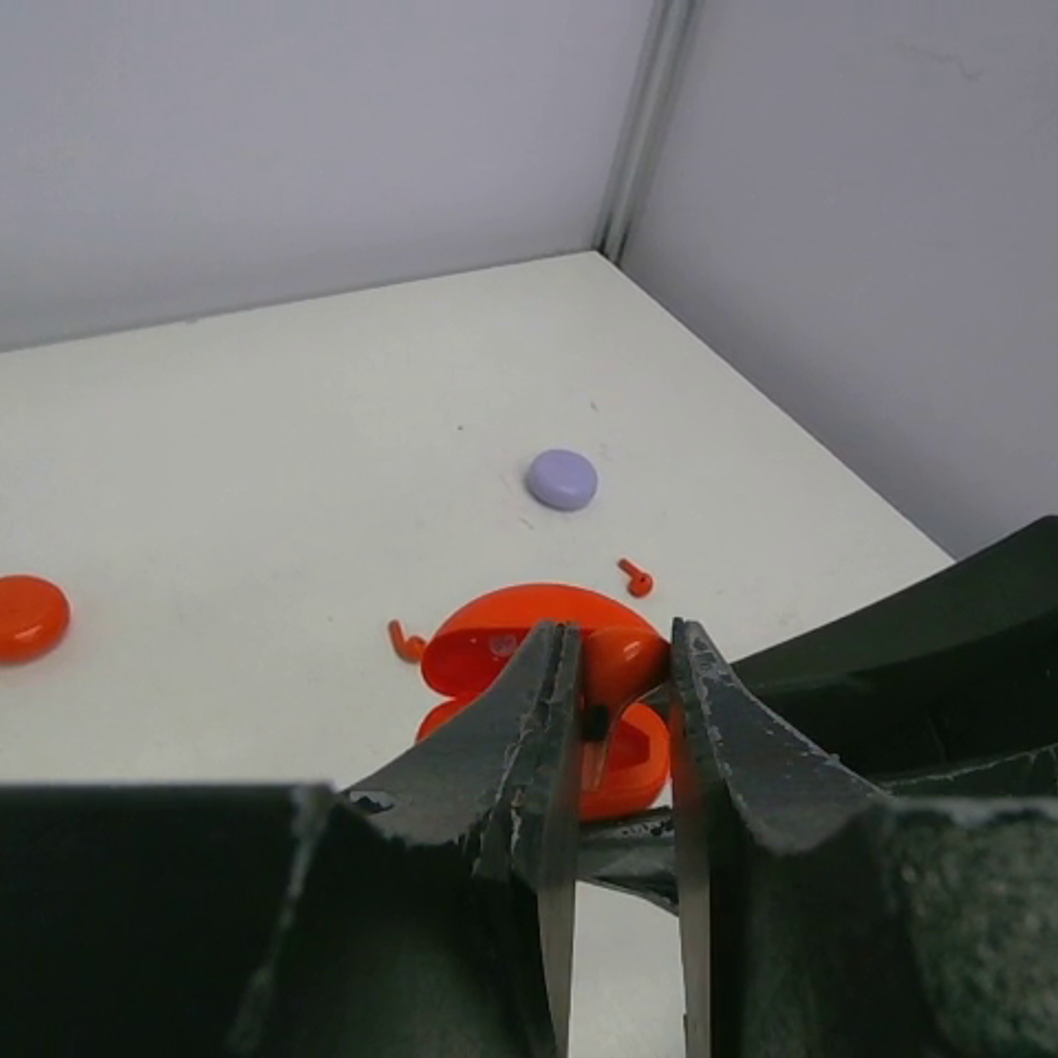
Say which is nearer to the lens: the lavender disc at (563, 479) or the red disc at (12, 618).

the red disc

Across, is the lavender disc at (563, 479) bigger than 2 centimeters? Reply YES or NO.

YES

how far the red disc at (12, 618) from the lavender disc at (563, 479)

~32.9 centimeters

